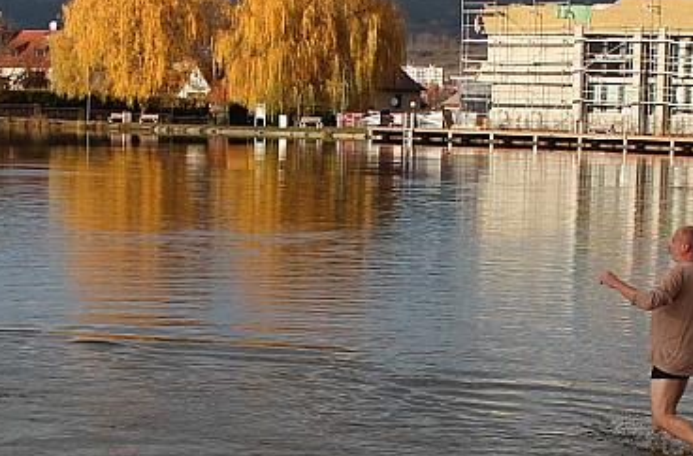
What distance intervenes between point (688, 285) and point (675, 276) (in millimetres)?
122

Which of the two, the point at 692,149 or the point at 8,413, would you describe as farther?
the point at 692,149

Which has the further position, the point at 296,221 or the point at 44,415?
the point at 296,221

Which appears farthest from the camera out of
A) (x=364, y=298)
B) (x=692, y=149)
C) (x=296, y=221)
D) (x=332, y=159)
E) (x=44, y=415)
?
(x=692, y=149)

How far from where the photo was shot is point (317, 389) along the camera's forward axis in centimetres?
1465

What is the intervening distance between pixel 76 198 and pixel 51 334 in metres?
21.6

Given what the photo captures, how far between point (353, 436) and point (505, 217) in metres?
24.2

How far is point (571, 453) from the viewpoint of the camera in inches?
487

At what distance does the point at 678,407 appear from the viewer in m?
14.2

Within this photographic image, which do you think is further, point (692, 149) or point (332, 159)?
point (692, 149)

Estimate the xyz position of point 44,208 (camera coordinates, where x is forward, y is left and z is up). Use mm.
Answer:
(35023, 6982, 456)

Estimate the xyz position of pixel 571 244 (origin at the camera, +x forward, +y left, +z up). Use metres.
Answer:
(30.22, -4.39, -0.32)

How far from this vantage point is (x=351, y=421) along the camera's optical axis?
43.9 ft

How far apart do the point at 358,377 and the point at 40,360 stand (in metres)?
3.26

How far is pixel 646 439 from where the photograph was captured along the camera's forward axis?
12.8 meters

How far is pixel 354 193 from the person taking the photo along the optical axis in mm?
43965

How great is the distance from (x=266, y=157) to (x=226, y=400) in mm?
51845

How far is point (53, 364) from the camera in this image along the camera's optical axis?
15309mm

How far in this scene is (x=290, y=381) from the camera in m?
14.9

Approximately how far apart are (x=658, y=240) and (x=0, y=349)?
1854cm

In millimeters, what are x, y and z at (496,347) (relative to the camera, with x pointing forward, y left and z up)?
(17181, -1666, -1337)

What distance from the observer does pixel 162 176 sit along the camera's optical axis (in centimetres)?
4943

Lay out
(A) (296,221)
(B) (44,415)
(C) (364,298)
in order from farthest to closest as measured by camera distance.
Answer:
(A) (296,221) > (C) (364,298) > (B) (44,415)
